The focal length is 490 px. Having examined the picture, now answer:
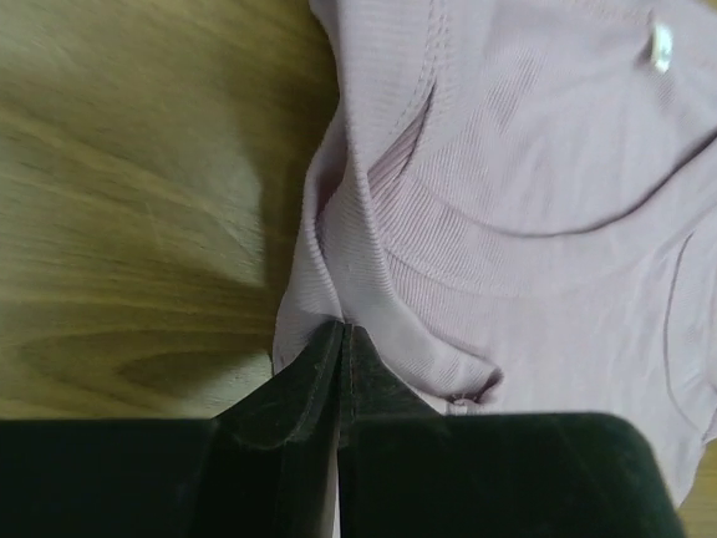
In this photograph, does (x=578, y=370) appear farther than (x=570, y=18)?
Yes

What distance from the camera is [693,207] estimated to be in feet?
0.757

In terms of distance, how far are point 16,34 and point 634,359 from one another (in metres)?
0.275

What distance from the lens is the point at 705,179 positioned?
0.736 feet

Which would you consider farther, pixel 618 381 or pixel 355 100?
pixel 618 381

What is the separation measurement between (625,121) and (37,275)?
209mm

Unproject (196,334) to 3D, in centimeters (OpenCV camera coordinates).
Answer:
(-4.6, 1.8, 13.7)

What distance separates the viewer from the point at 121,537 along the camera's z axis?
1.15 inches

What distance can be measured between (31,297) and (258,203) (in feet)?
0.195

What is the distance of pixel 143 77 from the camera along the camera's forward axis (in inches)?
4.52

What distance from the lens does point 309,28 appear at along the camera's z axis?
12.9 centimetres

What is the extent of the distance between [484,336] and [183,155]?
0.129 metres

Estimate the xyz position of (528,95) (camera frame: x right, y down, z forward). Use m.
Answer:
(0.059, -0.060, 0.168)

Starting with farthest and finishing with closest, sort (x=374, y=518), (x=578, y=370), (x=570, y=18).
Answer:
(x=578, y=370)
(x=570, y=18)
(x=374, y=518)

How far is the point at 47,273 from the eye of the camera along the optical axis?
4.58 inches

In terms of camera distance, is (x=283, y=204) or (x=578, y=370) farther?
(x=578, y=370)

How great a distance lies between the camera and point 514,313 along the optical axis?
0.643 feet

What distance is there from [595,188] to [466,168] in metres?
0.069

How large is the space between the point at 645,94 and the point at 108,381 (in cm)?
21.9

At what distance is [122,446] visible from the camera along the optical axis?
0.108 feet

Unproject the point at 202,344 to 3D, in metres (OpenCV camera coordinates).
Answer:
(-0.045, 0.022, 0.139)

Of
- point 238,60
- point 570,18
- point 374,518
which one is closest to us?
point 374,518

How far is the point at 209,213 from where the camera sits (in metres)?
0.130
